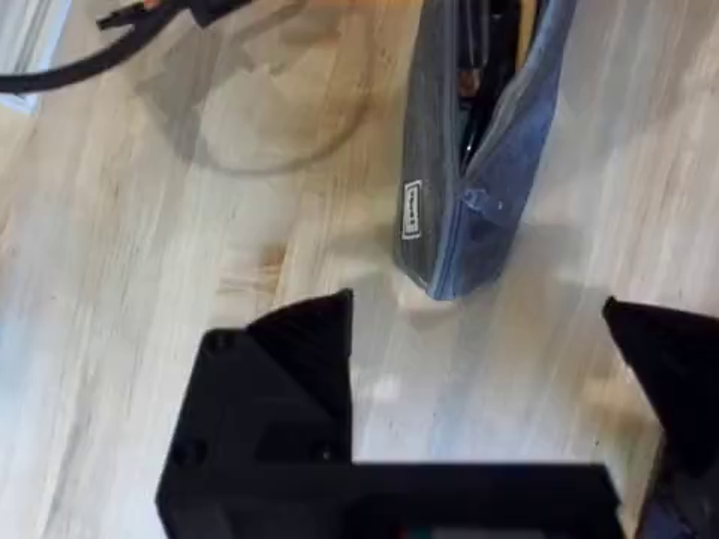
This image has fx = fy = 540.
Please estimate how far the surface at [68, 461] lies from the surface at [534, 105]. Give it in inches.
17.4
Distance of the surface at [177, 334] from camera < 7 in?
No
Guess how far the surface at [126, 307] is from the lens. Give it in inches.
17.0
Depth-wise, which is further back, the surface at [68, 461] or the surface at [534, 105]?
surface at [68, 461]
